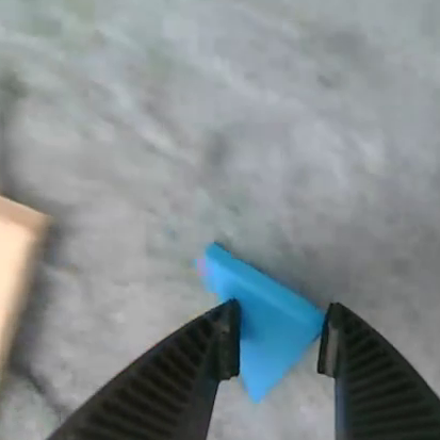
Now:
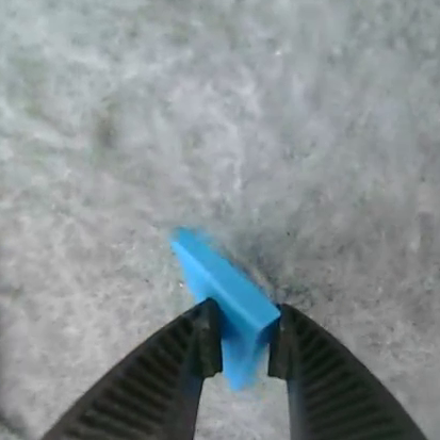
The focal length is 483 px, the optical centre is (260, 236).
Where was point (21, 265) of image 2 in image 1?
[89, 247]
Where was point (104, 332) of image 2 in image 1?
[151, 327]
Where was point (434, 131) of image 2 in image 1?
out of view
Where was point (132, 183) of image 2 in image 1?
[224, 203]
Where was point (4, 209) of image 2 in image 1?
[86, 190]
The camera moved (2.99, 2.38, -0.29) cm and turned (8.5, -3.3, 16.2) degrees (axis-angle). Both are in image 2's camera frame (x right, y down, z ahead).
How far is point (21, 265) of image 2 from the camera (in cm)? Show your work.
Same point in image 1: (89, 247)
Lens distortion: small
Without the rotation = (89, 247) rotated by (-8.5, 3.3, -16.2) degrees = (136, 362)
Parallax in x = 136 - 21 = 115 px
Pixels from centre = 136 - 260 = -124 px
Depth = (focal length · move right - pixels from centre · move ahead) / parallax = (483 · 2.99 - (-124) · (-0.29)) / 115 = (1444.17 - 35.96) / 115 = 1408.21 / 115 = 12.2 cm
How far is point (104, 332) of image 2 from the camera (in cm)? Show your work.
Same point in image 1: (151, 327)
Lens distortion: small
Without the rotation = (151, 327) rotated by (-8.5, 3.3, -16.2) degrees = (216, 426)
Parallax in x = 216 - 104 = 112 px
Pixels from centre = 216 - 260 = -44 px
Depth = (focal length · move right - pixels from centre · move ahead) / parallax = (483 · 2.99 - (-44) · (-0.29)) / 112 = (1444.17 - 12.76) / 112 = 1431.41 / 112 = 12.8 cm
